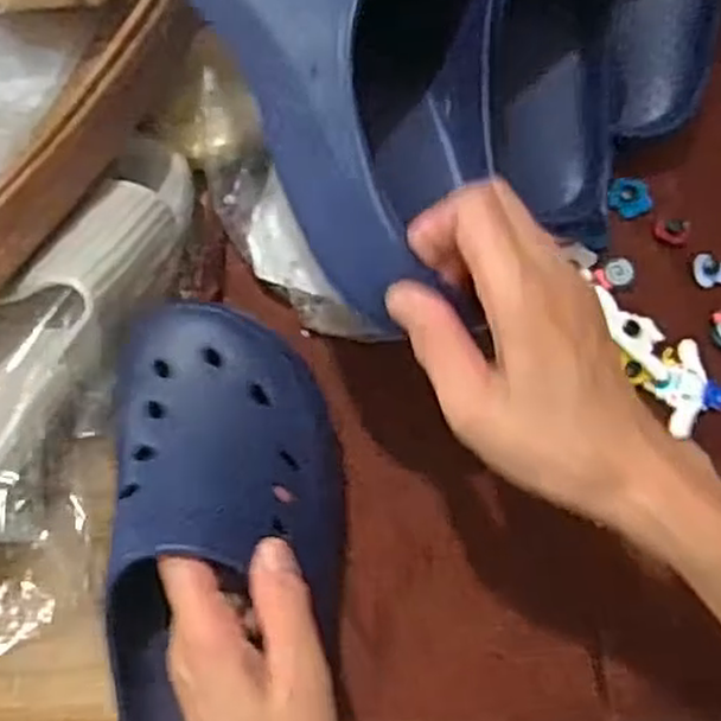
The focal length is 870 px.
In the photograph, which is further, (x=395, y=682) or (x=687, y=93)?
(x=687, y=93)

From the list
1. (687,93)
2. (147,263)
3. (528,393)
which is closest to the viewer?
(528,393)

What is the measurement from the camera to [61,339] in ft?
1.376

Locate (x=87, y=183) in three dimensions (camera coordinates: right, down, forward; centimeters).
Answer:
(-14.5, -9.4, 45.3)

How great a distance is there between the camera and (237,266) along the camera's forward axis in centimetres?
51.5

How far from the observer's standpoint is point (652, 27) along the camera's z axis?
0.526 meters

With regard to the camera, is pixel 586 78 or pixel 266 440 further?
pixel 586 78

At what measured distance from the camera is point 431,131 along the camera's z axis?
0.415 meters

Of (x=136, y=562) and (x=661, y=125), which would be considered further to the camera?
(x=661, y=125)

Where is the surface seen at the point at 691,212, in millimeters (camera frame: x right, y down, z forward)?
(207, -93, 546)

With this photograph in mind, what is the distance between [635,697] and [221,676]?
21.9cm

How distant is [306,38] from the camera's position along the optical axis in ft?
1.139

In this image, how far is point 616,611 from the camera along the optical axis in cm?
44.5

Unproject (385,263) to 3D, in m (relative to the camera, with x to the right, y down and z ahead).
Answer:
(0.010, -0.039, 0.341)

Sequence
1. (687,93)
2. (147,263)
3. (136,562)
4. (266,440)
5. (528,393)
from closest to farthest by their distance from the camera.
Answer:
(528,393), (136,562), (266,440), (147,263), (687,93)

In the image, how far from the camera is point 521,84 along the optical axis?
49.2cm

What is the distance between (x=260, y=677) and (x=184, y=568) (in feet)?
0.174

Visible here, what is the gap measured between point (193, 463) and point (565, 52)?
0.305m

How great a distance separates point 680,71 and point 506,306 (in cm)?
30.5

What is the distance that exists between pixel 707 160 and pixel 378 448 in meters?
0.295

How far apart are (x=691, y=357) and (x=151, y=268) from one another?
12.02 inches

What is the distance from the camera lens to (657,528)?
309 millimetres

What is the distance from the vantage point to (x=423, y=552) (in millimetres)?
460
